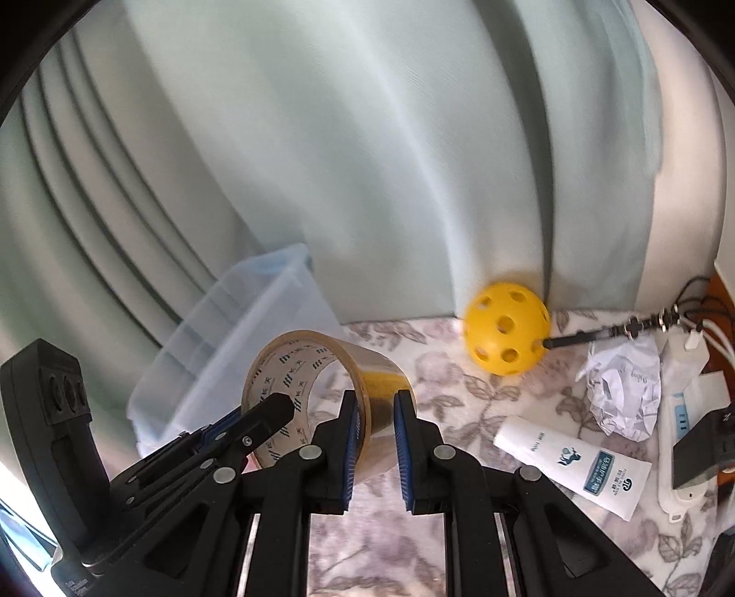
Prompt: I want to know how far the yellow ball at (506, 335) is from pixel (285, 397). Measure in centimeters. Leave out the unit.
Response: 18.1

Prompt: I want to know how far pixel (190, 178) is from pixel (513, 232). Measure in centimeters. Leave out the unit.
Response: 40.7

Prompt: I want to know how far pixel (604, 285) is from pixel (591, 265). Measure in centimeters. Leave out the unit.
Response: 4.3

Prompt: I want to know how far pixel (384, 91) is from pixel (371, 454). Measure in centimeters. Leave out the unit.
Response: 23.4

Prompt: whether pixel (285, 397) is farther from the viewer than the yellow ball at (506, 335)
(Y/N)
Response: N

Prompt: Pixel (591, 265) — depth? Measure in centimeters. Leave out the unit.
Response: 21.3

